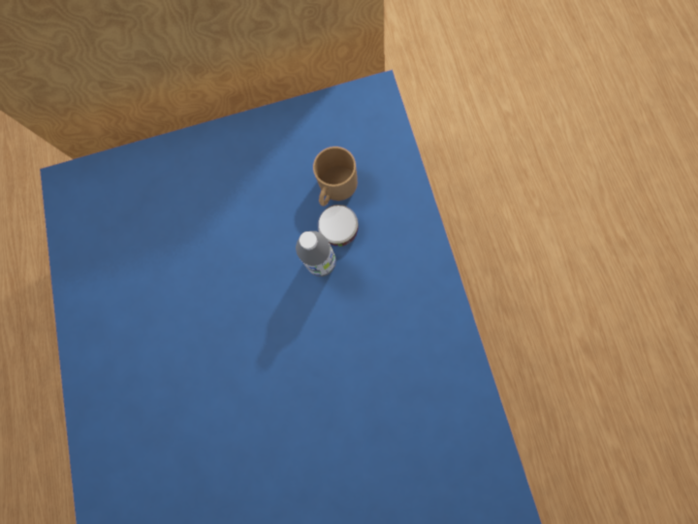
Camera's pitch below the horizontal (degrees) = 76
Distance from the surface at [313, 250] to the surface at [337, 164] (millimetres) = 272
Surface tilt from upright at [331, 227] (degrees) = 90
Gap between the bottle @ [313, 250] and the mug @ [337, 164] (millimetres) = 80
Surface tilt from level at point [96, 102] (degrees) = 90
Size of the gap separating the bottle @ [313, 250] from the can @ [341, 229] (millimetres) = 9
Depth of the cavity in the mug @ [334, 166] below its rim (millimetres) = 84
